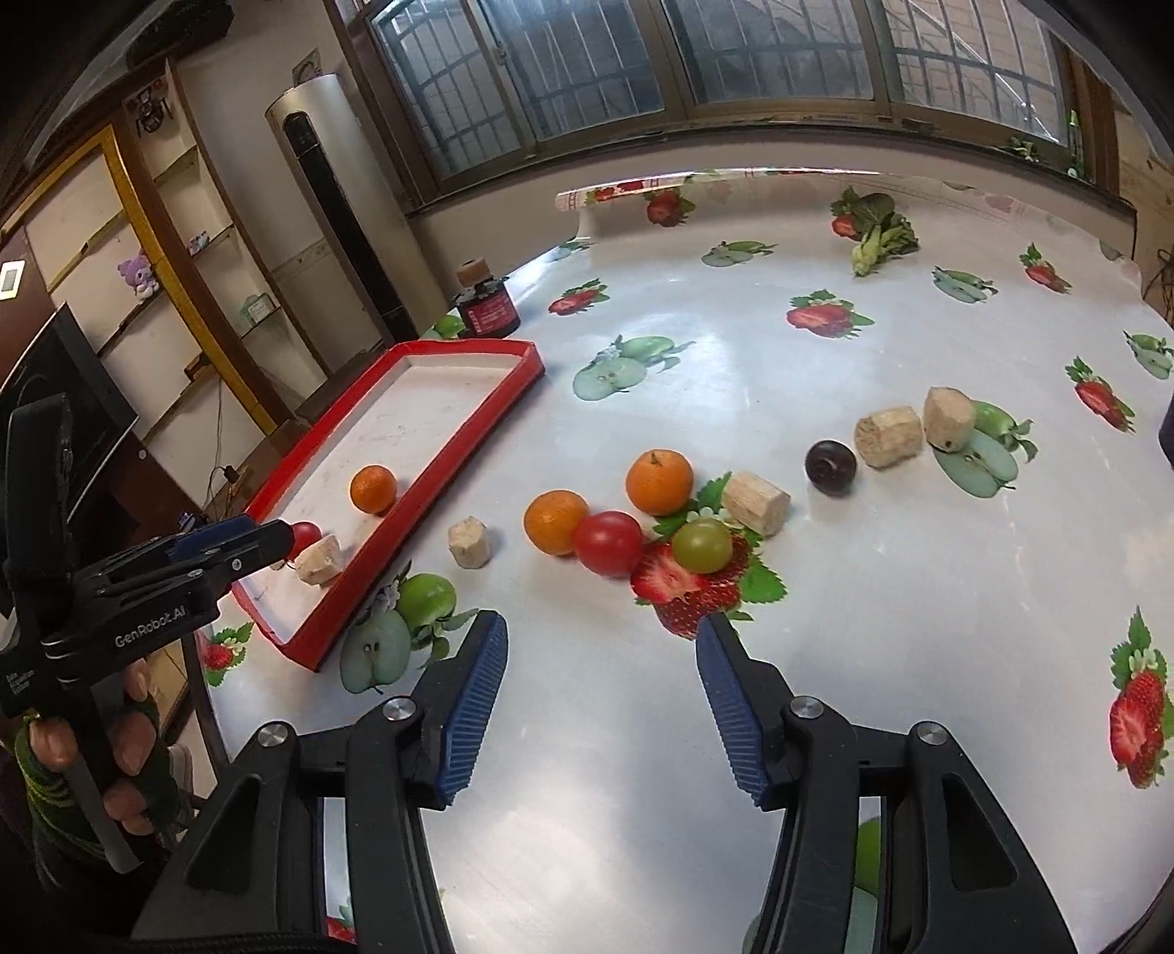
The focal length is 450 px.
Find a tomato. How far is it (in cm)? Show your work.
Position in the image: (609, 541)
Edges: (573, 544), (643, 544)
Apparent span = 643 - 573 = 70 px
Actual span ≈ 3.3 cm
Distance = focal length * actual span / apparent span = 450 * 3.3 / 70 = 21.2 cm
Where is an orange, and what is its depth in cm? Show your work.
Position in the image: (552, 518)
Edges: (541, 550), (565, 490)
Apparent span = sqrt((565 - 541)^2 + (550 - 490)^2) = 65 px
Actual span ≈ 3.3 cm
Distance = focal length * actual span / apparent span = 450 * 3.3 / 65 = 22.8 cm
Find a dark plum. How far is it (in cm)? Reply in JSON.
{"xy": [829, 465], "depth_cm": 20.2}
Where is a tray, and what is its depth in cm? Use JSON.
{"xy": [425, 405], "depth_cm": 38.9}
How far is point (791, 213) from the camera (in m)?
0.460
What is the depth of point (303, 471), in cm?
37.7
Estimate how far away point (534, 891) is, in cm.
13.0
